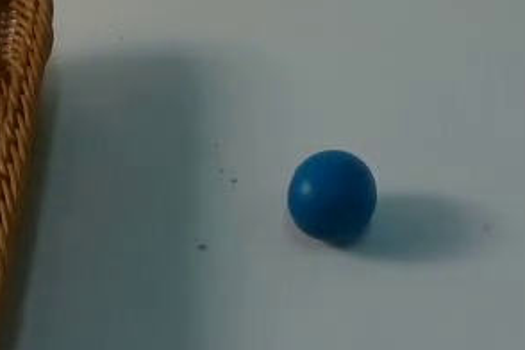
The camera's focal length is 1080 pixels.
How wide is the ball, for grasping purposes?
1: 64mm
2: 28mm
3: 18mm
4: 42mm
Answer: 4
Give the depth of the basket relative to the camera.
1: 1911mm
2: 313mm
3: 572mm
4: 1046mm
Answer: 3
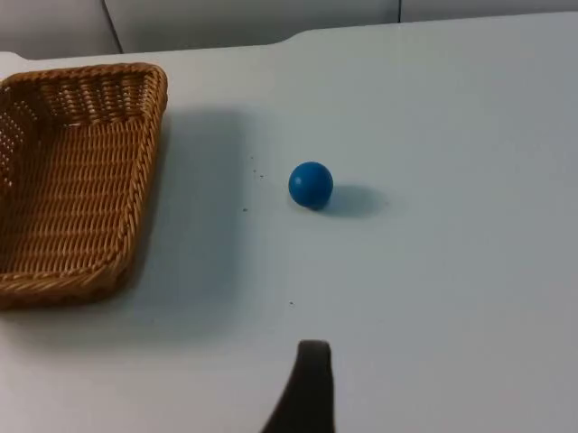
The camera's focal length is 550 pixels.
Give the depth of the ball relative to the camera.
1: 130mm
2: 508mm
3: 257mm
Answer: 2
